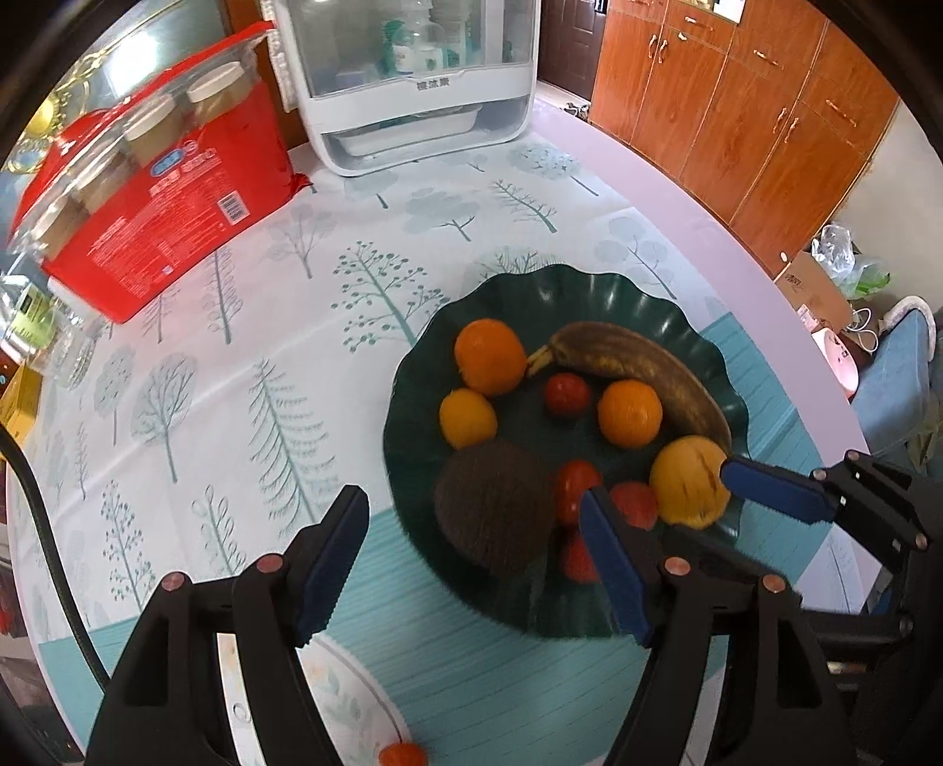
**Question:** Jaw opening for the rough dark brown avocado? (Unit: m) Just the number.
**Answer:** 0.061

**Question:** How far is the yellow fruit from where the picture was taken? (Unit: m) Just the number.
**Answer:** 0.163

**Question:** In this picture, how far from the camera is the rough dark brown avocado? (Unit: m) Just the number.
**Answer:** 0.157

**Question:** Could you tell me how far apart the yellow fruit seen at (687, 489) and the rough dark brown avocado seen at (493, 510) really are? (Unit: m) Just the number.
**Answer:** 0.105

